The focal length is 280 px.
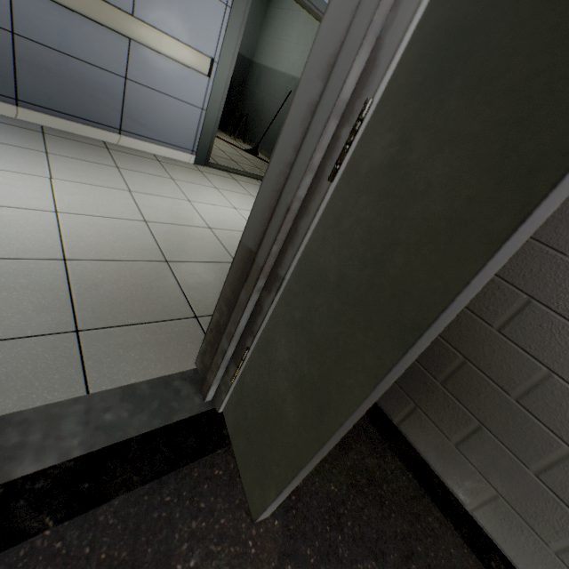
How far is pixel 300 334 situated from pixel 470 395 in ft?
2.99

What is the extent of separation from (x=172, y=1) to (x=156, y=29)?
0.30 meters

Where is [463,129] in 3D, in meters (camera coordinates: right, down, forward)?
(0.27, -0.24, 0.44)

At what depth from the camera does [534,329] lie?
3.34ft

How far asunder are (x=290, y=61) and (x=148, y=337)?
6589 mm

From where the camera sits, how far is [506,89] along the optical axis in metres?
0.39

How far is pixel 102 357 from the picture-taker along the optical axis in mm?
1094

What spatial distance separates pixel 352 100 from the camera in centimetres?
60

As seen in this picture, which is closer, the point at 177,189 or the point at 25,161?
the point at 25,161

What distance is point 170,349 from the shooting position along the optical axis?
1247 millimetres

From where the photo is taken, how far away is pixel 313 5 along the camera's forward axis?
331 cm

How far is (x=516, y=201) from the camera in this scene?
1.22 ft

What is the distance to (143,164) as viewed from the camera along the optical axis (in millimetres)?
2936

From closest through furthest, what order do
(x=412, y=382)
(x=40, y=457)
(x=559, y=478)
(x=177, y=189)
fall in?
1. (x=40, y=457)
2. (x=559, y=478)
3. (x=412, y=382)
4. (x=177, y=189)

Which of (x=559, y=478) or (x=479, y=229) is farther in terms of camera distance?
(x=559, y=478)

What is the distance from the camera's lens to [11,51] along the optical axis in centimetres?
234

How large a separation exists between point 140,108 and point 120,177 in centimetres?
112

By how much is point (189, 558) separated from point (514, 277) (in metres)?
1.36

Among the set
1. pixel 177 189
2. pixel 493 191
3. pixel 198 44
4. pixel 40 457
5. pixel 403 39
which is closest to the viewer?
pixel 493 191

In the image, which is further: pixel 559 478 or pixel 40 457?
pixel 559 478

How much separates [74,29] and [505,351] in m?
3.86

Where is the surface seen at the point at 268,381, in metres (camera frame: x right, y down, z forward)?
(-0.05, 0.29, 0.84)

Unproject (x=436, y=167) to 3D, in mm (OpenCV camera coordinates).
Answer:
(250, -191, 466)
